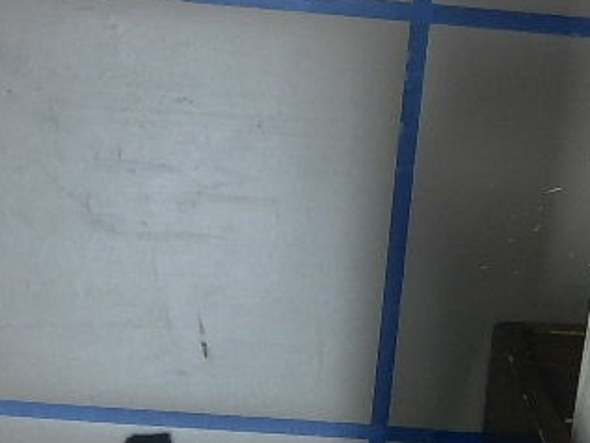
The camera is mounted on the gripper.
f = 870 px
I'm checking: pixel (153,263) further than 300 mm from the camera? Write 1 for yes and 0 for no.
1
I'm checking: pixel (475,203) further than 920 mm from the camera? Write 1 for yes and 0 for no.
0
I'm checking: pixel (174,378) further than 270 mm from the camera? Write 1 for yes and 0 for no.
1
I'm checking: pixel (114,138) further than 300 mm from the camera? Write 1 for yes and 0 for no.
1
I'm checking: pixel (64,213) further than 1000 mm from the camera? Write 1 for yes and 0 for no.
0
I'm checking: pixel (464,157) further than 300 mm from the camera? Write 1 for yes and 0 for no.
1
